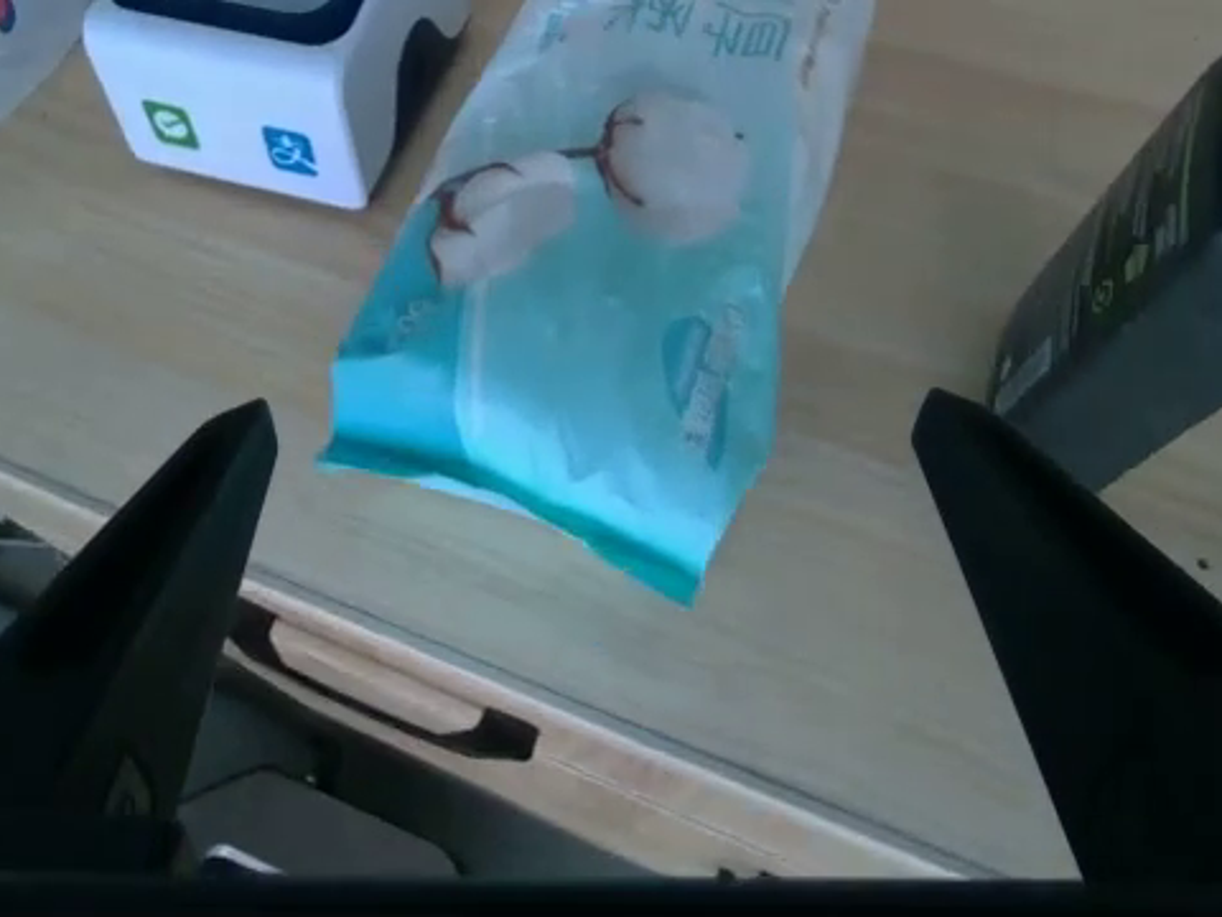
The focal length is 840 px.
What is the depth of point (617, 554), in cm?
19.7
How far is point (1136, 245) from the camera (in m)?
0.187
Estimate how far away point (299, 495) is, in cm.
26.3
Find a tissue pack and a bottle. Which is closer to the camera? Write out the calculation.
Tissue pack: pixel (594, 281), depth ≈ 19.7 cm
Bottle: pixel (1179, 281), depth ≈ 16.9 cm
Depths: 16.9 < 19.7
Closer to the camera: bottle
